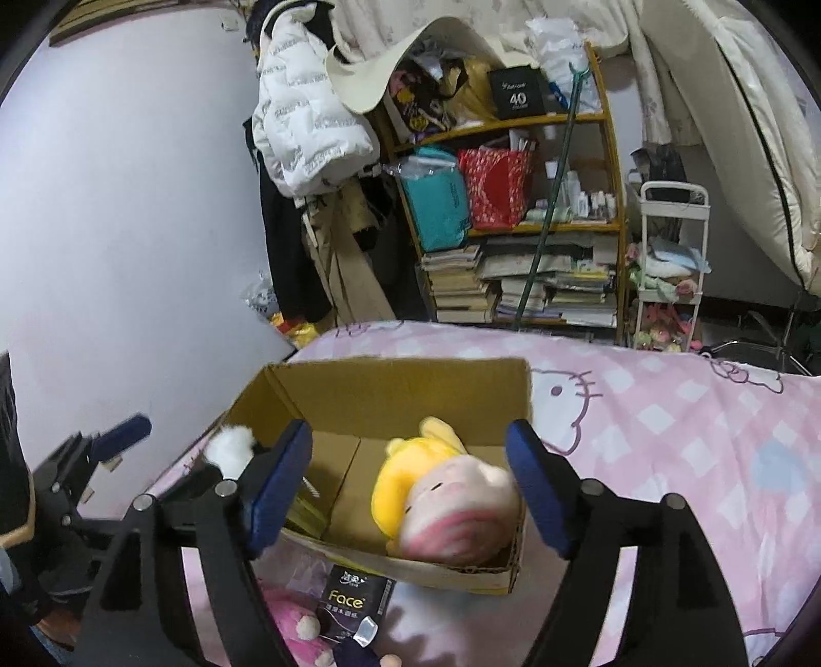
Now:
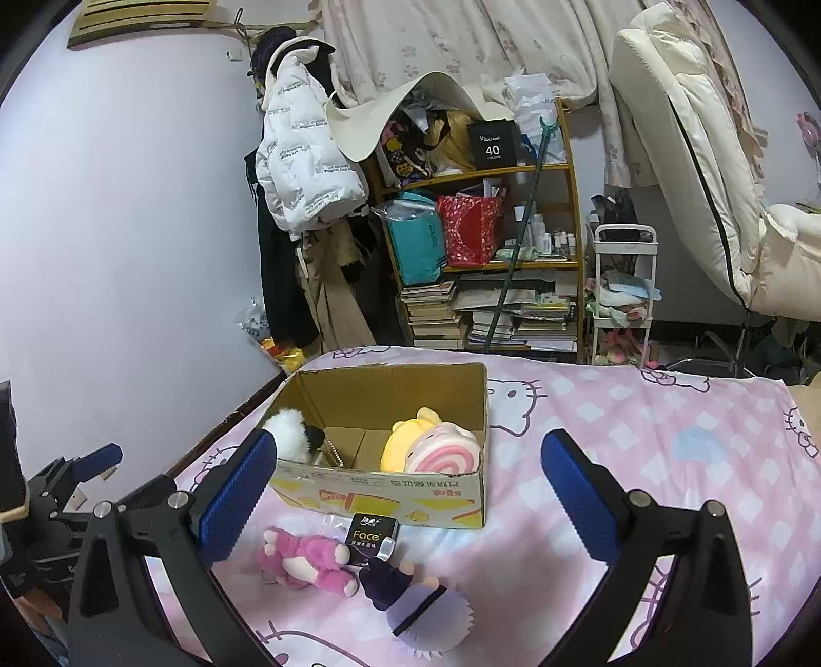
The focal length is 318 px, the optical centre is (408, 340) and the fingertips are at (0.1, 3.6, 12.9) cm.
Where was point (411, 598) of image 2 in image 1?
out of view
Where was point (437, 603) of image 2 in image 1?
out of view
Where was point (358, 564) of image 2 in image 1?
[332, 636]
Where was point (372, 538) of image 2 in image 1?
[353, 604]
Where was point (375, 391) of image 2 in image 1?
[370, 389]
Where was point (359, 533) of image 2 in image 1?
[337, 594]
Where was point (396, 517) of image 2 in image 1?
[389, 576]
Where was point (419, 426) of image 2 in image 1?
[427, 449]
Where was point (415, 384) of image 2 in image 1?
[423, 383]
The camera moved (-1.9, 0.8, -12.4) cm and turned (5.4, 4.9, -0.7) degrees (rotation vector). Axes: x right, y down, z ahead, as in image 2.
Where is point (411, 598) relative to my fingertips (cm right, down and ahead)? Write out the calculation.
In image 1: out of view, so can't triangulate
Estimated depth ≈ 19.1 cm
Right of the camera ≈ 0.2 cm
Down from the camera ≈ 20.5 cm
From the fingertips = (right, down, depth) − fingertips = (0.2, 20.5, 19.1) − (0.1, 3.6, 12.9) = (0.1, 16.9, 6.2) cm
Between the fingers? no
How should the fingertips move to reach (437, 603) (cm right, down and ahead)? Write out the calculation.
In image 1: out of view, so can't triangulate
Estimated depth ≈ 18.3 cm
Right of the camera ≈ 2.2 cm
Down from the camera ≈ 20.5 cm
From the fingertips = (right, down, depth) − fingertips = (2.2, 20.5, 18.3) − (0.1, 3.6, 12.9) = (2.1, 16.9, 5.4) cm
Between the fingers? no
